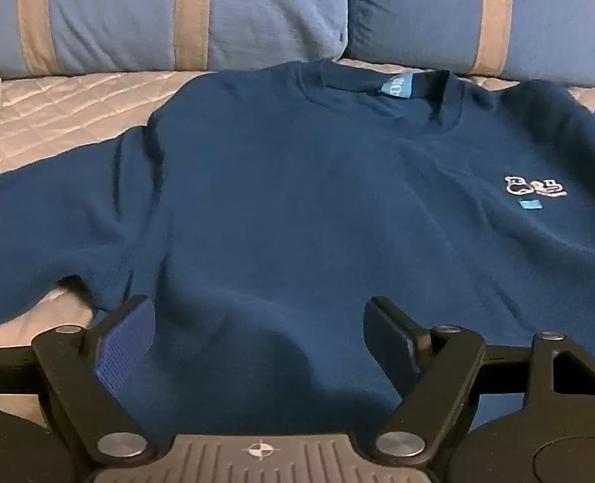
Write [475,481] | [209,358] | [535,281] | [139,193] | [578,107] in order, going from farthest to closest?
[578,107] > [139,193] > [535,281] > [209,358] > [475,481]

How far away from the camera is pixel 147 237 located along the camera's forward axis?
30.9 cm

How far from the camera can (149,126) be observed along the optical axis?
0.42 metres

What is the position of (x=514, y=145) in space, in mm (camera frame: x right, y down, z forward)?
(231, -97, 453)

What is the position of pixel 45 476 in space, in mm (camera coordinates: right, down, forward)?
(-33, 33, 51)

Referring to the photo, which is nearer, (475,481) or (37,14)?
(475,481)

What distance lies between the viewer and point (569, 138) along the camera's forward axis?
417 millimetres

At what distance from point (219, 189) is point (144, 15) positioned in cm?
29.4

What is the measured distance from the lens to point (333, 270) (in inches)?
11.89

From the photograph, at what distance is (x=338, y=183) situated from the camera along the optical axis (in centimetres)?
37.0

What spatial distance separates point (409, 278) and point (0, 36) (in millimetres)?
544

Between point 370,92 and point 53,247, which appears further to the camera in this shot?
point 370,92

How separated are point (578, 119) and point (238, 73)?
1.203ft

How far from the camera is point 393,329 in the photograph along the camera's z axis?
0.386 feet

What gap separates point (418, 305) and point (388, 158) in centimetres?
16.3

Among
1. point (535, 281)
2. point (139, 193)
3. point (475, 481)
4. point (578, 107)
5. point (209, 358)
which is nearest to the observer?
point (475, 481)

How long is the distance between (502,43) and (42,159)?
56.9cm

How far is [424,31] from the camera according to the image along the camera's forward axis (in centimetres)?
54.3

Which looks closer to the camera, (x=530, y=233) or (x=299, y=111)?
(x=530, y=233)

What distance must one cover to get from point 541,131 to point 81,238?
0.46 metres

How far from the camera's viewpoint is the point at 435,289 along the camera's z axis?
0.29 metres

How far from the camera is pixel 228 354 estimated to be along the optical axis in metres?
0.24

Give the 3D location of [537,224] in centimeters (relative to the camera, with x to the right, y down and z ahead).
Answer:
(19.4, -1.0, 34.4)
